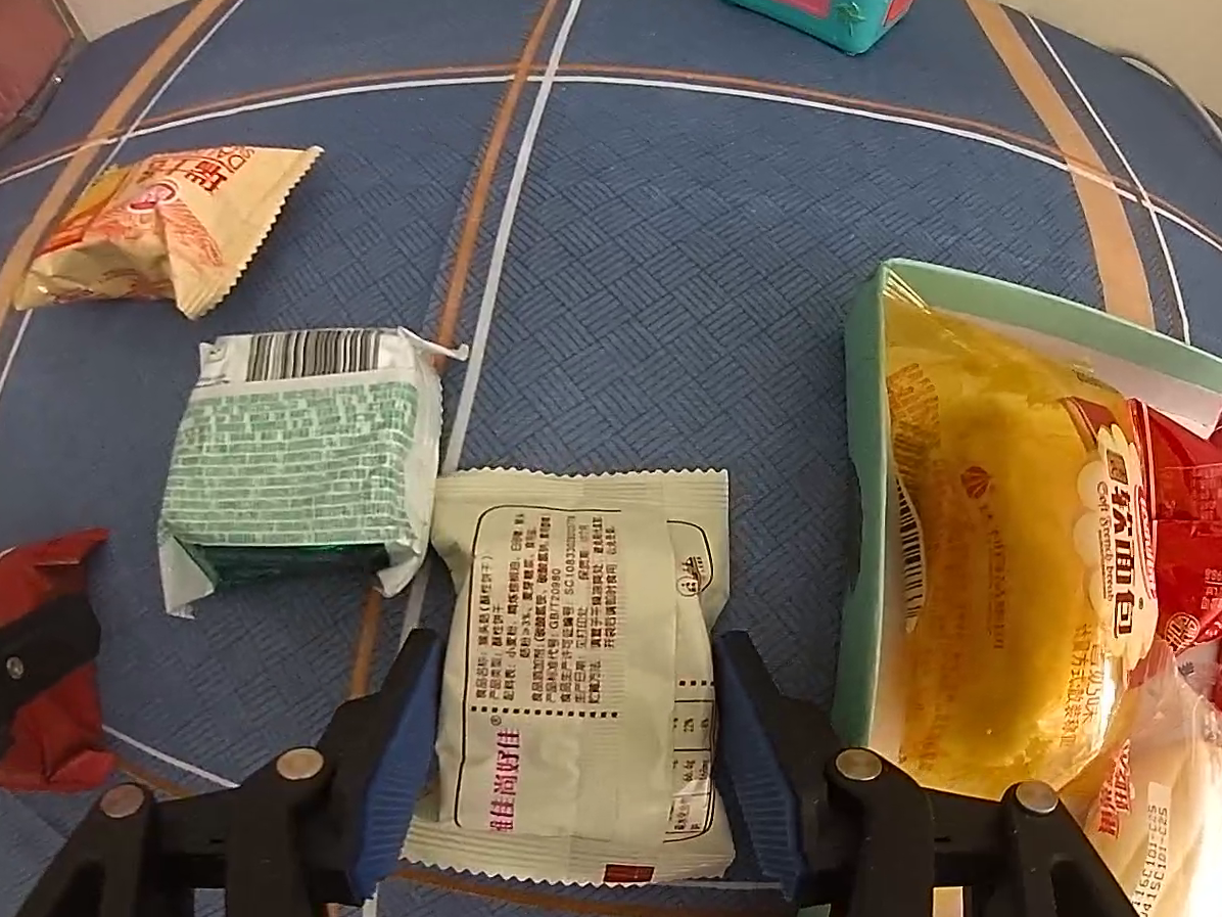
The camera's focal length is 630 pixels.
### Grasp planning: width of the cream snack pack at 573,747? Use a full sentence.
The cream snack pack at 573,747 has a width of 4.8 cm.

### From this vantage point, how far off is the green-and-white pack at 307,447? Use a full sentence.
The estimated depth of the green-and-white pack at 307,447 from the camera is 11.9 cm.

